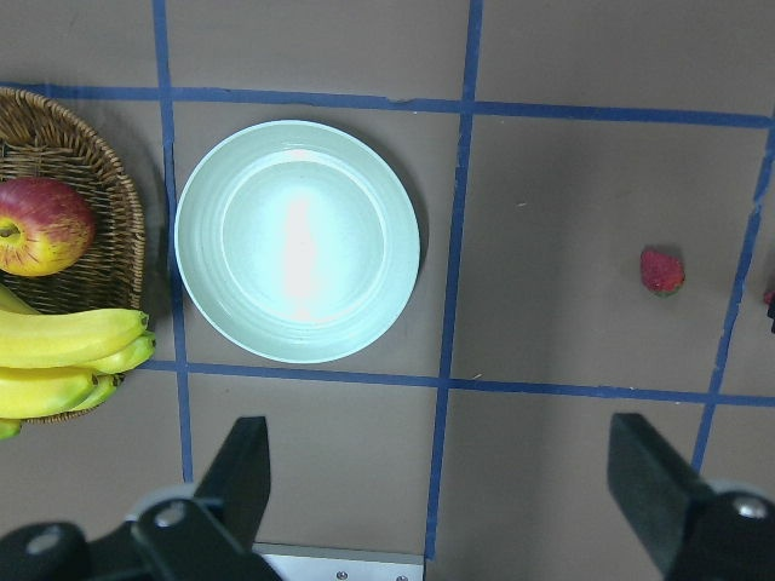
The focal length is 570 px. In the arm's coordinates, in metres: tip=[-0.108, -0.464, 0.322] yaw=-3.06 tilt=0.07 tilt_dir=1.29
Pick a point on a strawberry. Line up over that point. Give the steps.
Strawberry: at (662, 275)
Spot straight below the gripper: (428, 231)
Gap right in the picture ≈ 0.187 m
Gap up in the picture ≈ -0.034 m
Picture right, in the arm's axes = (cos(yaw), sin(yaw)) = (cos(-3.06), sin(-3.06)) = (-0.997, -0.082)
Picture up, in the arm's axes = (-sin(yaw), cos(yaw)) = (0.082, -0.997)
Move = gap right × picture right + gap up × picture up = 0.187 × (-0.997, -0.082) + (-0.034) × (0.082, -0.997) = (-0.189, 0.019) m
Target = tip + move = (-0.108, -0.464) + (-0.189, 0.019) = (-0.297, -0.445) m
Distance to move = √((-0.189)² + 0.019²) = 0.190 m
Lined up before moving (within 0.02 m)? 0.190 ≥ 0.02, so no
